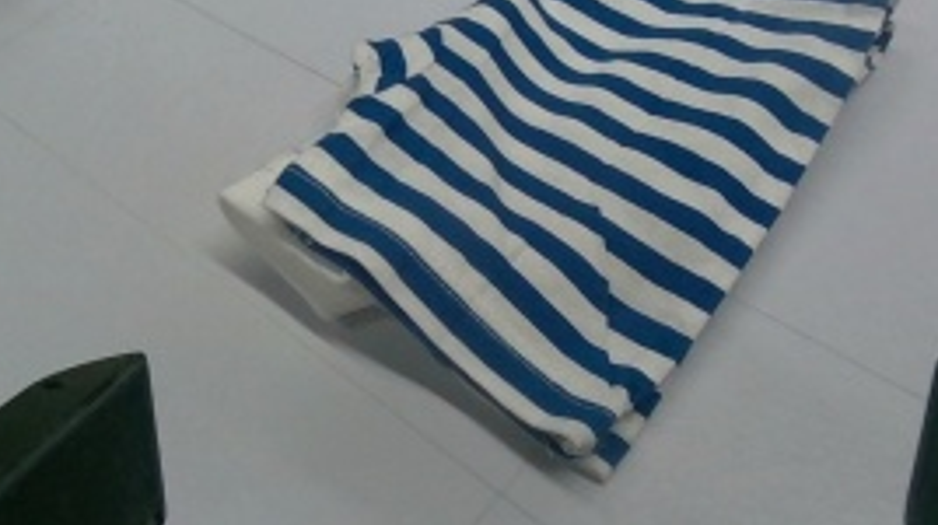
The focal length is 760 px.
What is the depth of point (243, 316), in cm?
24.3
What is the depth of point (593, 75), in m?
0.272
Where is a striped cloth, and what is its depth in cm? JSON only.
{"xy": [540, 183], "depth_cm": 24.2}
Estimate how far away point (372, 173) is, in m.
0.230
